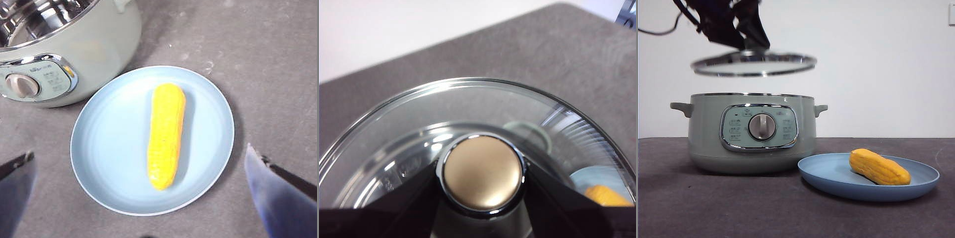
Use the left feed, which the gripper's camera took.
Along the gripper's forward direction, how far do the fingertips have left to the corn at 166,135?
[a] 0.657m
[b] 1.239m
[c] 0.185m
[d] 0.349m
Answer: c
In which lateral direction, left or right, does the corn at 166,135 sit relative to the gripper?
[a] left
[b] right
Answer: b
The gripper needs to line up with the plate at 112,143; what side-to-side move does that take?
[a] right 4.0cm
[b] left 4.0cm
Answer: b
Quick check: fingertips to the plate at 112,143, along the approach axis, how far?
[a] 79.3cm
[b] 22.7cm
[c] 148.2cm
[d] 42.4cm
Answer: b
